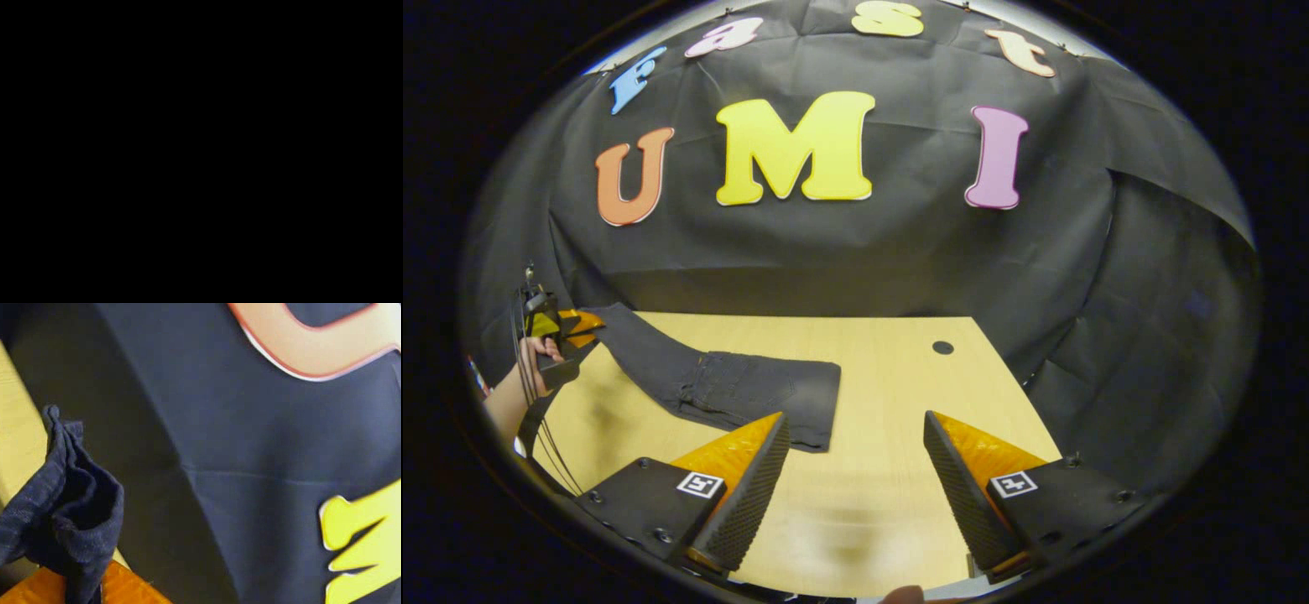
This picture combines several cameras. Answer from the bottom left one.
how far the spot at pixel [146, 598] from the spot at pixel [110, 378]
In millimetres, please. Reply in plain English.
The spot at pixel [146, 598] and the spot at pixel [110, 378] sit about 334 mm from each other.
Given the spot at pixel [187, 600] and the spot at pixel [312, 388], return the one closer to the camera. Reply in plain English.
Measured from the camera, the closer of the spot at pixel [187, 600] and the spot at pixel [312, 388] is the spot at pixel [312, 388].
Can you tell how far the spot at pixel [209, 601] is from the camera in millimetres? Reply in plain English.
The spot at pixel [209, 601] lies at roughly 505 mm from the camera.
Tell me how far into the scene the spot at pixel [347, 386] sits, measured from the camera. In millimetres, please. Reply in plain English.
The spot at pixel [347, 386] has a depth from the camera of 377 mm.
Verify: the spot at pixel [146, 598] has smaller depth from the camera than the spot at pixel [110, 378].
yes
Tell me the distance from the viewpoint to the spot at pixel [109, 335]. In millimetres, please. Reply in plain English.
Judging by eye, the spot at pixel [109, 335] is 343 mm from the camera.
